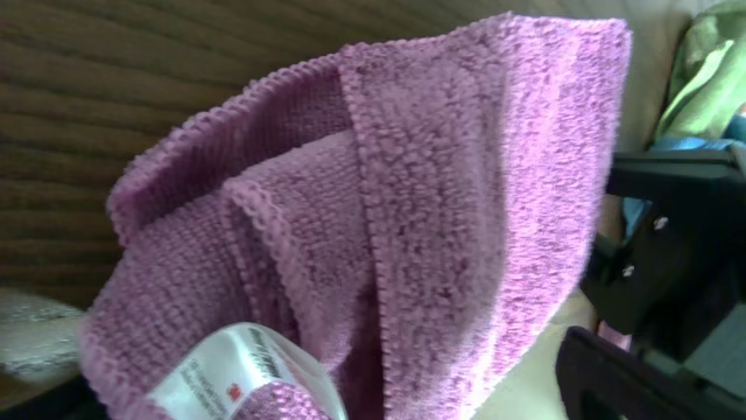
**Question:** I'm trying to aim at the green cloth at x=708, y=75 — tell me the sideways and up/down shift. [millimeters] Reply in plain English.
**Answer:** 308 mm right and 32 mm up should do it.

**Question:** Still short of the green cloth after the jaws advance 410 mm straight ahead? Write 1 for yes and 0 for no.
**Answer:** 0

**Question:** Which way is the white tag from the gripper, left or right? Reply in plain English.
**Answer:** Left for the white tag.

**Question:** What's the camera depth reading for the white tag? [millimeters] Reply in plain English.
**Answer:** 61 mm.

